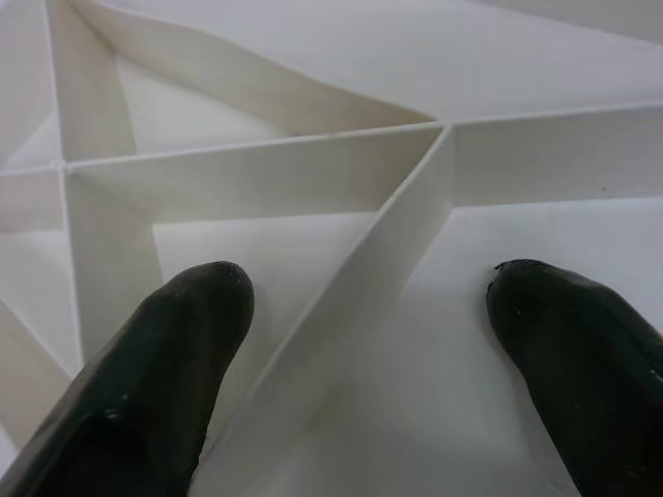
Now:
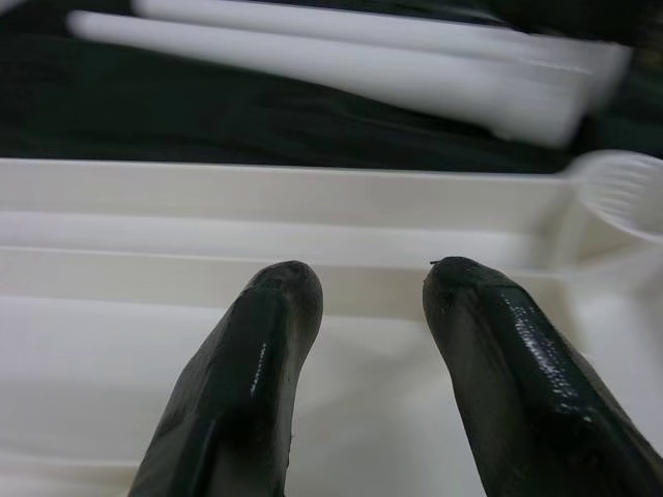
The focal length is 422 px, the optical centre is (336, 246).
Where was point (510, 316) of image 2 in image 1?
on the gripper
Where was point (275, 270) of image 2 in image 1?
on the gripper
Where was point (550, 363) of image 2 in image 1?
on the gripper
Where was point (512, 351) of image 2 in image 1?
on the gripper
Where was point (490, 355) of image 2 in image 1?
on the gripper
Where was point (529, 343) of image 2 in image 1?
on the gripper
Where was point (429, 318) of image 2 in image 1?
on the gripper
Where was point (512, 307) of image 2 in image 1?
on the gripper
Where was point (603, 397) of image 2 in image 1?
on the gripper
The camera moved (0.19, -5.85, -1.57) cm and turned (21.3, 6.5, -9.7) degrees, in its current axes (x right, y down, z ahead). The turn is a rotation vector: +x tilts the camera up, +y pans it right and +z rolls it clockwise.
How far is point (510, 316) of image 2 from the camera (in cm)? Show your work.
In image 1: it moves with the camera, so can't triangulate
Depth by eye ≈ 6.7 cm
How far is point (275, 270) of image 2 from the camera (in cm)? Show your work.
In image 1: it moves with the camera, so can't triangulate
Depth by eye ≈ 8.8 cm
